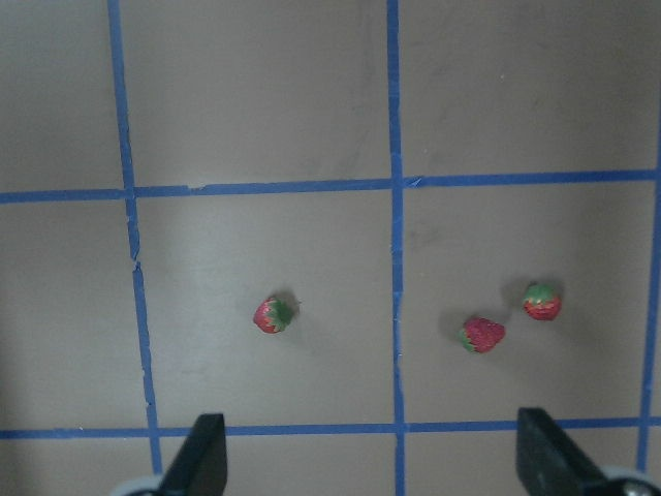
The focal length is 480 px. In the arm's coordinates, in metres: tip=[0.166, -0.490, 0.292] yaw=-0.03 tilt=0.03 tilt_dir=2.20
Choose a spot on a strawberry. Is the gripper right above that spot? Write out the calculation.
Strawberry: at (480, 335)
Going straight down, the gripper lands at: (353, 285)
Offset right in the picture ≈ 0.111 m
Offset up in the picture ≈ -0.043 m
Picture right, in the arm's axes = (cos(yaw), sin(yaw)) = (cos(-0.03), sin(-0.03)) = (1.000, -0.030)
Picture up, in the arm's axes = (-sin(yaw), cos(yaw)) = (0.030, 1.000)
Move = offset right × picture right + offset up × picture up = 0.111 × (1.000, -0.030) + (-0.043) × (0.030, 1.000) = (0.110, -0.046) m
Goal = tip + move = (0.166, -0.490) + (0.110, -0.046) = (0.276, -0.536) m
Distance to move = √(0.110² + (-0.046)²) = 0.119 m
Lined up (within 0.02 m)? 0.119 ≥ 0.02, so no
